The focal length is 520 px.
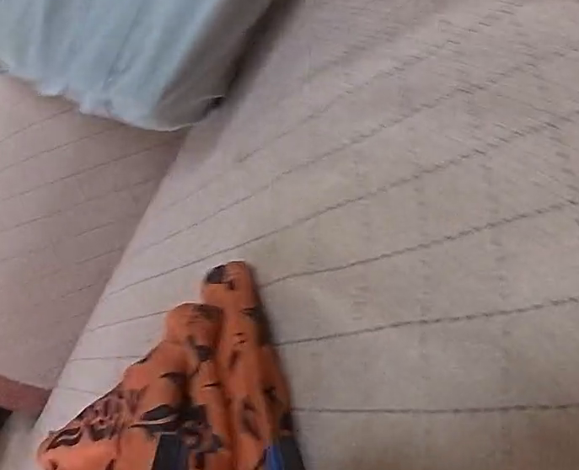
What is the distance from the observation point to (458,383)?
0.604 ft

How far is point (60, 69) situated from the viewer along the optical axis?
376mm

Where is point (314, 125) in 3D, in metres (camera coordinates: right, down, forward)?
(0.017, -0.069, 0.321)

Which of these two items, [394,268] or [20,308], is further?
[20,308]

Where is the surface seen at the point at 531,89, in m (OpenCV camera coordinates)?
(0.104, -0.065, 0.200)

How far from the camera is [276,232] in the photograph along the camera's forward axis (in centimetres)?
31.9

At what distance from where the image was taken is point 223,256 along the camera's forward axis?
1.183 ft

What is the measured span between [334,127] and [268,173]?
2.55 inches

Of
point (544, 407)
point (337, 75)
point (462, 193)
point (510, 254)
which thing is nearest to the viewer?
point (544, 407)

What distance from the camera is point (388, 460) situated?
0.194 meters

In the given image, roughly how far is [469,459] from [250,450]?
9.7 cm

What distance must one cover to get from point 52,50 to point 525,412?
406 mm

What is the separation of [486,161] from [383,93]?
0.293 ft

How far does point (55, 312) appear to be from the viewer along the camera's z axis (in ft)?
1.938

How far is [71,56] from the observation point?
371mm

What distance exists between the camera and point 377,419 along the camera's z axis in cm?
20.8

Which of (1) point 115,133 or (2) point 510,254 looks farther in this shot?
(1) point 115,133

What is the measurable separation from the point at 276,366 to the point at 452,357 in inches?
4.08

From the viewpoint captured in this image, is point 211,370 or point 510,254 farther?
point 211,370

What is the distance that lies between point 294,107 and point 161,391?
0.679 ft

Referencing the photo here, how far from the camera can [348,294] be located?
25.0 centimetres

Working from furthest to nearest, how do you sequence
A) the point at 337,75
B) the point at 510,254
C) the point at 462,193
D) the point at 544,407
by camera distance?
the point at 337,75
the point at 462,193
the point at 510,254
the point at 544,407

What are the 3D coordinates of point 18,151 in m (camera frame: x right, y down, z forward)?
(-0.304, -0.105, 0.529)
